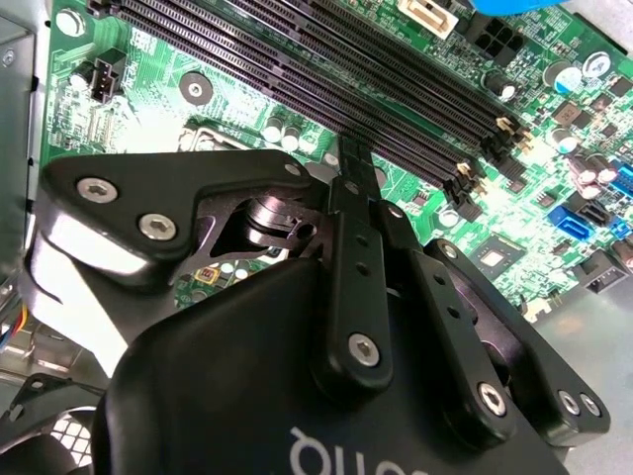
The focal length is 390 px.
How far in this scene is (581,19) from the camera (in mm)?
122

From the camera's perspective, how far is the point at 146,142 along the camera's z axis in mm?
156

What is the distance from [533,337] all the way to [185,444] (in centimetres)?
9.6

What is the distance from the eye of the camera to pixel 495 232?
0.17 metres

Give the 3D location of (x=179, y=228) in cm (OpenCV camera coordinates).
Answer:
(-2.6, -0.2, 7.6)

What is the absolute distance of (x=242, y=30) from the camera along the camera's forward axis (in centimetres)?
12.3

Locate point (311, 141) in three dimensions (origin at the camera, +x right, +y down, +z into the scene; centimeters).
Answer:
(-0.1, -3.7, 15.2)

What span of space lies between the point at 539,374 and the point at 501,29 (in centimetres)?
9.6

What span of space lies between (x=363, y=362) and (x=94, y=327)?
4.9 cm

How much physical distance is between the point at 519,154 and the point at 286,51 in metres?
0.09

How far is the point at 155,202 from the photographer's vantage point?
7.9 centimetres

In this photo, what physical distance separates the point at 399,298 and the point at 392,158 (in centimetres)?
6.6

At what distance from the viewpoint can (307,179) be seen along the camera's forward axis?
120 millimetres

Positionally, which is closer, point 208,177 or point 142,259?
point 142,259

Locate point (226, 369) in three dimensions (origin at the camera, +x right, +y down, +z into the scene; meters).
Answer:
(-0.014, 0.021, 0.061)

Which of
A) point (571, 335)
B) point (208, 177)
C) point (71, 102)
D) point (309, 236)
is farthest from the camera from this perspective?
point (571, 335)

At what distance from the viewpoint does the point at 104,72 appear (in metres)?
0.13

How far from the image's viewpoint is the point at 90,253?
0.229 ft

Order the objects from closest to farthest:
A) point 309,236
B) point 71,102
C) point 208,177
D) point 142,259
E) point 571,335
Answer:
point 142,259
point 208,177
point 309,236
point 71,102
point 571,335

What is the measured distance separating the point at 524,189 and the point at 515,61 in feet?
0.17

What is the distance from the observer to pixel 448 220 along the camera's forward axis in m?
0.17

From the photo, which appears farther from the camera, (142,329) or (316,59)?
(316,59)
